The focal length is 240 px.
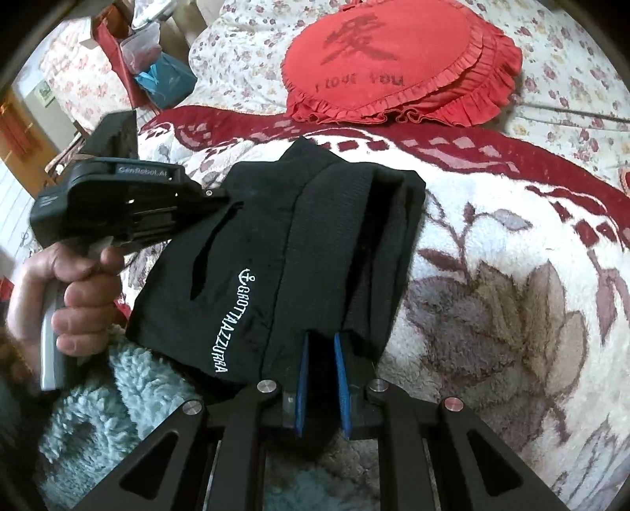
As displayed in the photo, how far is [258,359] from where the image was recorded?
12.6 cm

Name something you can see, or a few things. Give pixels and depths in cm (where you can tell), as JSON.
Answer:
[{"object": "light blue fluffy fabric", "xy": [118, 397]}, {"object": "red heart-shaped frilled cushion", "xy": [398, 67]}, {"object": "flowered bedsheet", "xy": [567, 79]}, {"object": "black pants", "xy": [299, 244], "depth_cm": 13.2}]

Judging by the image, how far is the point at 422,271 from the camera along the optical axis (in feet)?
0.443

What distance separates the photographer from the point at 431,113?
24.0 cm

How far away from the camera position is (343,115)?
27.1 centimetres

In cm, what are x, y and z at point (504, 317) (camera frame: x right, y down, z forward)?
(10.3, 2.1, 10.3)

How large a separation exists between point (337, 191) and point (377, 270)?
0.049 meters

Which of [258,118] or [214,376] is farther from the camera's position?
[258,118]

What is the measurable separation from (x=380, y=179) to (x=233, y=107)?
0.581 m

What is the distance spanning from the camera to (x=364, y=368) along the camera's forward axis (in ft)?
0.291

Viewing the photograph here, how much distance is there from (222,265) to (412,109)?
285mm

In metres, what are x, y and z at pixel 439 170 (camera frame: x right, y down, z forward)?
(0.105, -0.093, 0.174)

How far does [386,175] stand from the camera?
0.433 ft

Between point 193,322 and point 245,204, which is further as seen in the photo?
point 245,204

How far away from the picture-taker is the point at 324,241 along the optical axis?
126 mm

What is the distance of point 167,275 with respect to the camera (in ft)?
0.480

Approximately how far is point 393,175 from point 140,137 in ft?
2.292

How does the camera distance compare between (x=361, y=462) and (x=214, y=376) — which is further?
(x=214, y=376)
